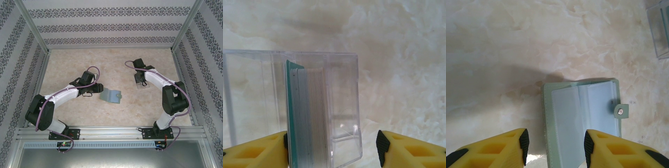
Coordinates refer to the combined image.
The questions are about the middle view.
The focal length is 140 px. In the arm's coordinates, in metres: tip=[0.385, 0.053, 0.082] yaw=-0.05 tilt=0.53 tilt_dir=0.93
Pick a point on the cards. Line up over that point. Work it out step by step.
Cards: pixel (308, 115)
Where the gripper would land: (315, 113)
Gap right in the image ~ -0.019 m
Gap up in the image ~ 0.017 m
Image right, in the arm's axes = (cos(yaw), sin(yaw)) = (cos(-0.05), sin(-0.05)) = (0.999, -0.050)
Image up, in the arm's axes = (-sin(yaw), cos(yaw)) = (0.050, 0.999)
Move = gap right * image right + gap up * image up = -0.019 * (0.999, -0.050) + 0.017 * (0.050, 0.999) = (-0.018, 0.018) m
New position = tip + move = (0.385, 0.053) + (-0.018, 0.018) = (0.367, 0.071) m
Distance to move = sqrt((-0.018)**2 + 0.018**2) = 0.025 m
Lined up to begin with (within 0.02 m)? 0.025 >= 0.02, so no
